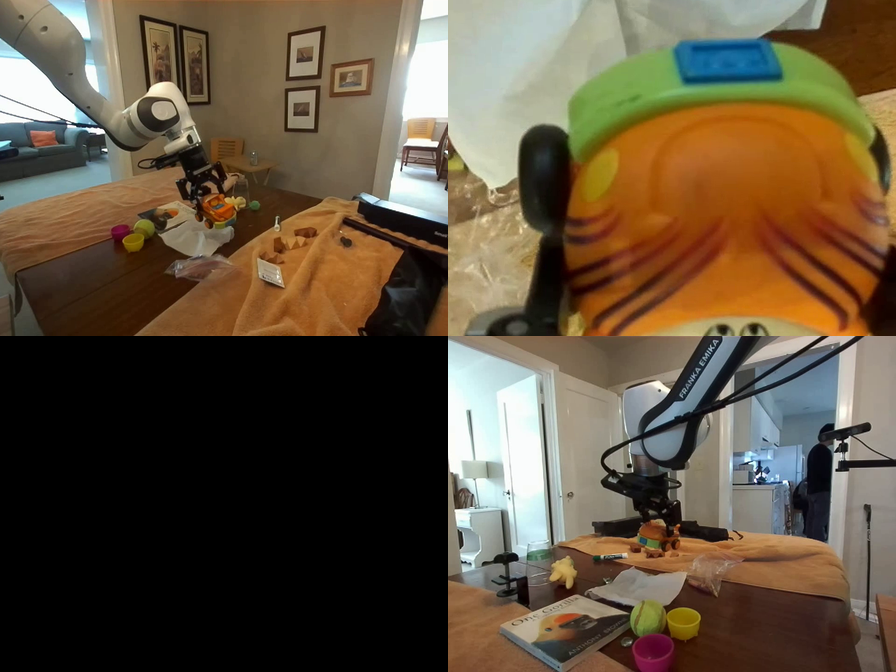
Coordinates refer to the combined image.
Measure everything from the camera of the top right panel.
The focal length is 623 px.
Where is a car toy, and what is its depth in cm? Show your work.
Position in the image: (727, 217)
Endpoints: (565, 234), (887, 220)
Size in the image = sqrt((887 - 565)^2 + (234 - 220)^2) = 322 px
Real size: about 7.0 cm
Distance = focal length * real size / size in the image = 623 * 7.0 / 322 = 13.5 cm
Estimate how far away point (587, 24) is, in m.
0.236
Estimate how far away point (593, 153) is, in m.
0.145
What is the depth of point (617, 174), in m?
0.134
